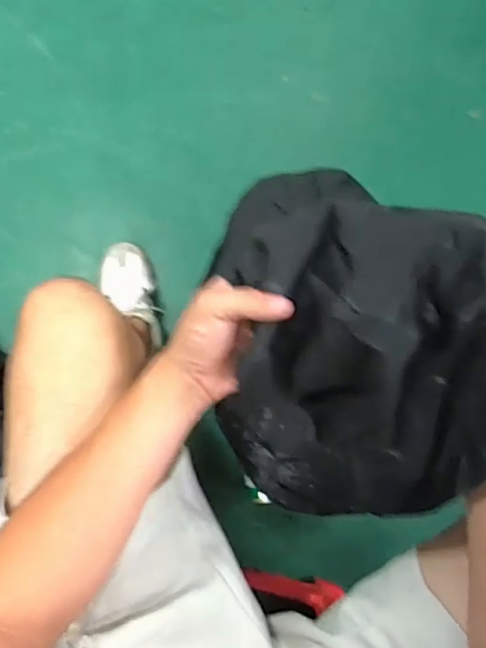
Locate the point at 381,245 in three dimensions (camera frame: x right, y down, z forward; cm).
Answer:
(10.7, -5.9, 43.7)

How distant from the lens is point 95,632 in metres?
0.449

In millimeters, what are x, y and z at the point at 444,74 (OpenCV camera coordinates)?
(402, -495, 1167)

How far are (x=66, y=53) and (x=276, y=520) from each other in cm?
100.7

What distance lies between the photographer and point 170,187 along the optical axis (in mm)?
1112

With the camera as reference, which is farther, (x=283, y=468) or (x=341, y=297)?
(x=283, y=468)

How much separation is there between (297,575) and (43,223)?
2.586ft

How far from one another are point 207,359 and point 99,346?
108mm

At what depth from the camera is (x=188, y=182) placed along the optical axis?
1.119 meters

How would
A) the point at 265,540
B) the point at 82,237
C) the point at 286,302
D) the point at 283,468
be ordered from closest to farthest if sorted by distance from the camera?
the point at 286,302 < the point at 283,468 < the point at 265,540 < the point at 82,237

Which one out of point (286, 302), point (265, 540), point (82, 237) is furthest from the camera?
point (82, 237)

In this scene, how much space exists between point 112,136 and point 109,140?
0.011m

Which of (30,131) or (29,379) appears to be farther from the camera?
(30,131)

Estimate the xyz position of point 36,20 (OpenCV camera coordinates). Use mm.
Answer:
(-426, -622, 1200)

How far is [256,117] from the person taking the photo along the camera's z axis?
1.137m

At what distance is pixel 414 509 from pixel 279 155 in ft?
2.801

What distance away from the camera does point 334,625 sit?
508 mm

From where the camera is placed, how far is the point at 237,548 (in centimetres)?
90.0

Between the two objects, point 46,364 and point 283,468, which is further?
point 283,468

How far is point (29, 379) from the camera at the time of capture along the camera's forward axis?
473mm

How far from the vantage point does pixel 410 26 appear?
121.0 cm

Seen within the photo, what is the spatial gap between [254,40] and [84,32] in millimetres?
359

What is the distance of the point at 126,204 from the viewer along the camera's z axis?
1083mm
